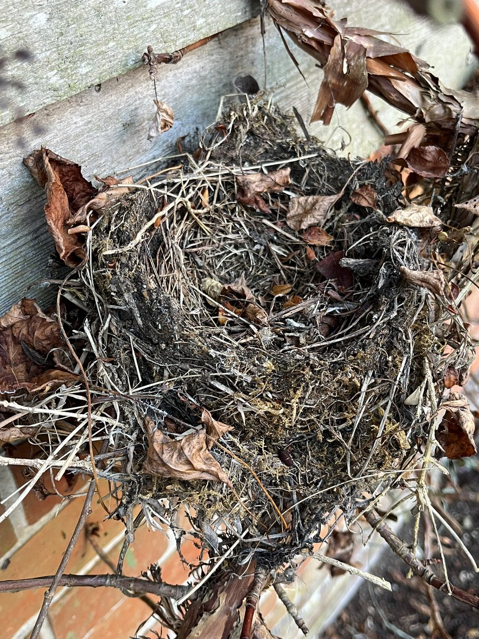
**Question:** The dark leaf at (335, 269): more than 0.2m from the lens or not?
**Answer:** yes

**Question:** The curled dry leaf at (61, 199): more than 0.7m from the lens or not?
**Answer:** no

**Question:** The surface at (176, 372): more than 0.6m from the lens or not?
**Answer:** no

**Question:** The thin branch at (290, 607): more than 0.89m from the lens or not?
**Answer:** no

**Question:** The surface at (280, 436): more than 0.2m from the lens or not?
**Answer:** yes

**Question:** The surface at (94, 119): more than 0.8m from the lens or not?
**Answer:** no

